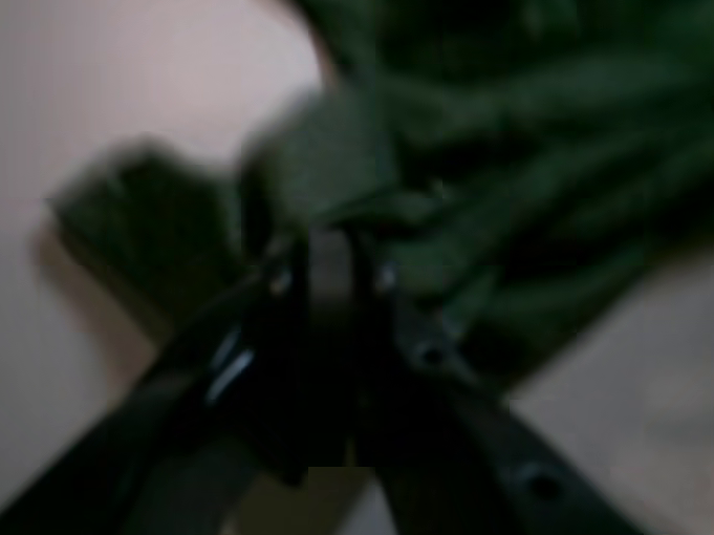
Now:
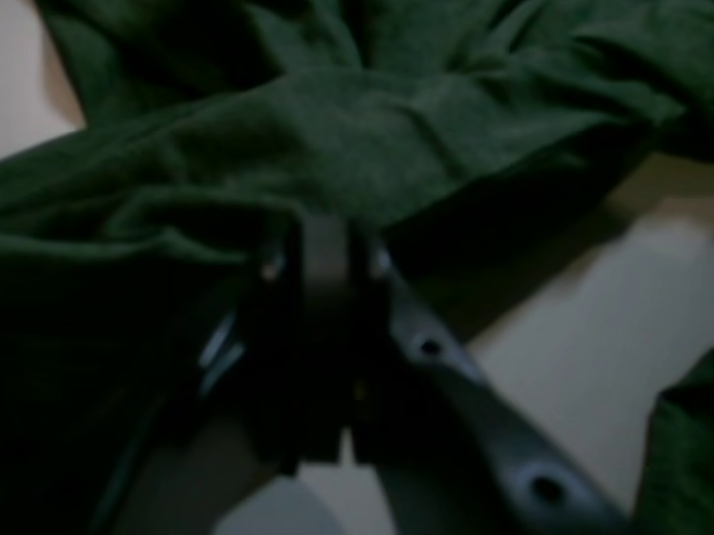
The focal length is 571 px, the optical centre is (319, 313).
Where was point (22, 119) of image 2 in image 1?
[265, 93]
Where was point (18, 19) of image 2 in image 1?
[252, 0]
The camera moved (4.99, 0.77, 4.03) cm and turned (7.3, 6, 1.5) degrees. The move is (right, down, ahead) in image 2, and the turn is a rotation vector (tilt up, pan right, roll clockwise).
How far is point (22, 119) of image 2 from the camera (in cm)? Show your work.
In image 1: (265, 93)
Lens distortion: small
Without the rotation = (265, 93) rotated by (-7.3, -6, -1.5) degrees = (202, 173)
Parallax in x = 202 - 22 = 180 px
Pixels from centre = 202 - 319 = -117 px
Depth = (focal length × move right - pixels from centre × move ahead) / parallax = (571 × 4.99 - (-117) × 4.03) / 180 = (2849.29 - (-471.51)) / 180 = 3320.8 / 180 = 18.4 cm
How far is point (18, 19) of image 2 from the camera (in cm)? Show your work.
In image 1: (252, 0)
Lens distortion: small
Without the rotation = (252, 0) rotated by (-7.3, -6, -1.5) degrees = (189, 87)
Parallax in x = 189 - 18 = 171 px
Pixels from centre = 189 - 319 = -130 px
Depth = (focal length × move right - pixels from centre × move ahead) / parallax = (571 × 4.99 - (-130) × 4.03) / 171 = (2849.29 - (-523.9)) / 171 = 3373.19 / 171 = 19.7 cm
